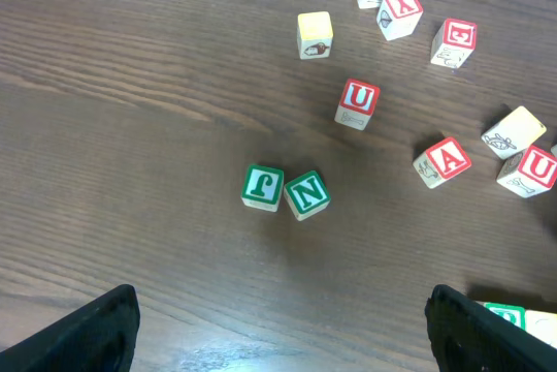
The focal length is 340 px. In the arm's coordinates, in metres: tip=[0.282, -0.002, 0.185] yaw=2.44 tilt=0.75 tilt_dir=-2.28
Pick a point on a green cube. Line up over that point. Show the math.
Green cube: pixel (308, 197)
Where the gripper would land: (275, 295)
Error right in the picture ≈ 0.026 m
Error up in the picture ≈ 0.076 m
Picture right, in the arm's axes = (cos(yaw), sin(yaw)) = (cos(2.44), sin(2.44)) = (-0.764, 0.645)
Picture up, in the arm's axes = (-sin(yaw), cos(yaw)) = (-0.645, -0.764)
Move = error right × picture right + error up × picture up = 0.026 × (-0.764, 0.645) + 0.076 × (-0.645, -0.764) = (-0.069, -0.041) m
New position = tip + move = (0.282, -0.002) + (-0.069, -0.041) = (0.213, -0.043) m
Distance to move = √((-0.069)² + (-0.041)²) = 0.080 m
Already lined up (within 0.02 m)? 0.080 ≥ 0.02, so no
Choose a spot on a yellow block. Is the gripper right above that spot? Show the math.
Yellow block: pixel (315, 25)
Where the gripper would land: (275, 295)
Error right in the picture ≈ 0.034 m
Error up in the picture ≈ 0.243 m
Picture right, in the arm's axes = (cos(yaw), sin(yaw)) = (cos(2.44), sin(2.44)) = (-0.764, 0.645)
Picture up, in the arm's axes = (-sin(yaw), cos(yaw)) = (-0.645, -0.764)
Move = error right × picture right + error up × picture up = 0.034 × (-0.764, 0.645) + 0.243 × (-0.645, -0.764) = (-0.183, -0.164) m
New position = tip + move = (0.282, -0.002) + (-0.183, -0.164) = (0.099, -0.166) m
Distance to move = √((-0.183)² + (-0.164)²) = 0.246 m
Lined up (within 0.02 m)? 0.246 ≥ 0.02, so no
